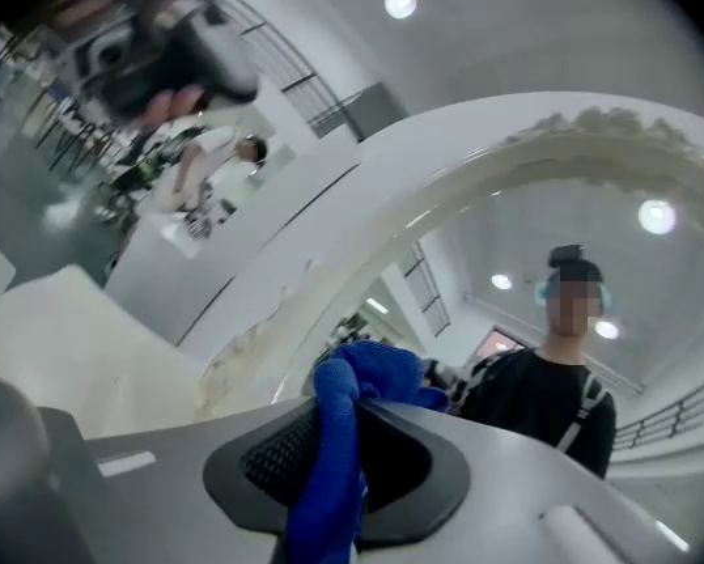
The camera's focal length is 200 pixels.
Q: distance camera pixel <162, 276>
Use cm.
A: 83.8 cm.
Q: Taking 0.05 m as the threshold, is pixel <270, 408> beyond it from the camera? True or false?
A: True.
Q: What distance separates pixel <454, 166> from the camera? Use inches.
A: Somewhere near 10.3 in.
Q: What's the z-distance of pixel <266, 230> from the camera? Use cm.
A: It's roughly 105.2 cm from the lens.
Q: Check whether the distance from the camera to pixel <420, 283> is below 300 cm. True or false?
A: False.
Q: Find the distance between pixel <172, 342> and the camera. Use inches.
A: About 37.3 in from the camera.
